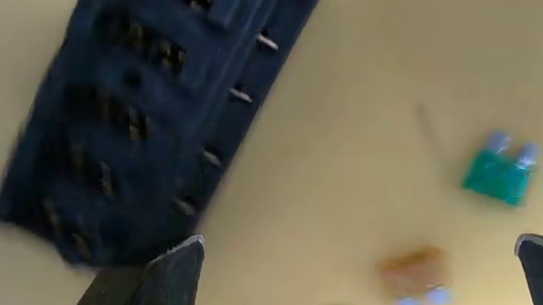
How wide is the green fuse at (502,170), for grasping purposes? I need it in mm.
Roughly 17 mm.

what is distance of the orange fuse at (414,273) to the camera
I need it in mm.
Roughly 130 mm from the viewpoint.

What is the Euclidean distance between the orange fuse at (414,273) and the green fuse at (502,170)? I need it in mm.
approx 37 mm

